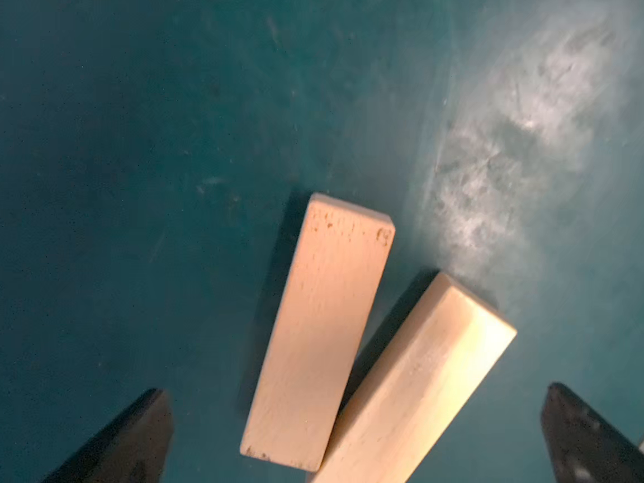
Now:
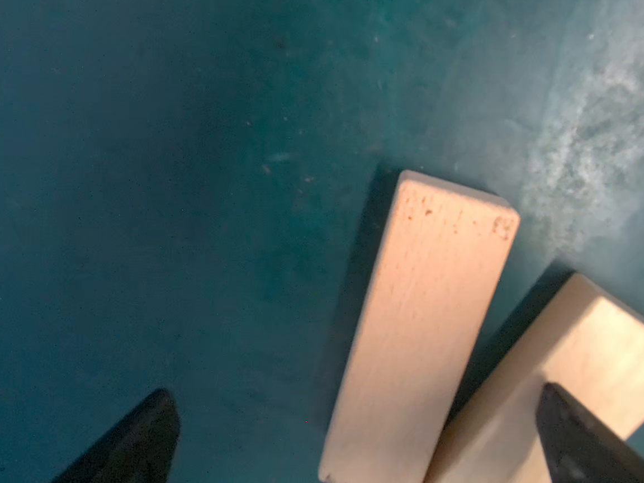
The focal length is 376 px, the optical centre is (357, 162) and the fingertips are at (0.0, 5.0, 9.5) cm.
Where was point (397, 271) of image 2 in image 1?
[306, 271]
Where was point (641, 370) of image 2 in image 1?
[481, 341]
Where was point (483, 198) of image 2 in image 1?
[370, 214]
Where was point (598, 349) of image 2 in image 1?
[452, 327]
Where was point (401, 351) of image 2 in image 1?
[309, 337]
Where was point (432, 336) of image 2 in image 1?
[333, 323]
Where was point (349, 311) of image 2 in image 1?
[268, 308]
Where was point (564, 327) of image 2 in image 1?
[428, 309]
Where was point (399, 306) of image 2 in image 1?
[308, 299]
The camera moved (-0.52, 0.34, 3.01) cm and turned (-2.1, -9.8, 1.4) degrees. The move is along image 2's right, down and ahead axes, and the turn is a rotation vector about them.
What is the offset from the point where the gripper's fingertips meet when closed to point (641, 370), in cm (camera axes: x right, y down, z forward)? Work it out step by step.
Same point in image 1: (481, 341)
Lens distortion: small
Corrected for the turn = (481, 341) rotated by (2.1, 9.8, -1.4) degrees = (559, 333)
Parallax in x = 559 - 641 = -82 px
Pixels from centre = 559 - 357 = 202 px
Depth = (focal length * move right - pixels from centre * move ahead) / parallax = (376 * (-0.52) - 202 * 3.01) / (-82) = (-195.52 - 608.02) / (-82) = -803.54 / (-82) = 9.8 cm
Right of the camera ≈ 7.4 cm
Down from the camera ≈ 5.1 cm
From the fingertips = (right, down, depth) - fingertips = (7.4, 5.1, 9.8) - (0.0, 5.0, 9.5) = (7.4, 0.1, 0.3) cm
Between the fingers? no
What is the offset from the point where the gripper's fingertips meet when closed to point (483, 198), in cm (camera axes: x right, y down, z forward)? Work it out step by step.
Same point in image 1: (370, 214)
Lens distortion: small
Corrected for the turn = (370, 214) rotated by (2.1, 9.8, -1.4) degrees = (436, 200)
Parallax in x = 436 - 483 = -47 px
Pixels from centre = 436 - 357 = 79 px
Depth = (focal length * move right - pixels from centre * move ahead) / parallax = (376 * (-0.52) - 79 * 3.01) / (-47) = (-195.52 - 237.79) / (-47) = -433.31 / (-47) = 9.2 cm
Right of the camera = (x - centre x) * depth / focal length = (483 - 357) * 9.2 / 376 = 3.1 cm
Down from the camera = (y - centre y) * depth / focal length = (198 - 162) * 9.2 / 376 = 0.9 cm
From the fingertips = (right, down, depth) - fingertips = (3.1, 0.9, 9.2) - (0.0, 5.0, 9.5) = (3.1, -4.1, -0.3) cm
Between the fingers? no
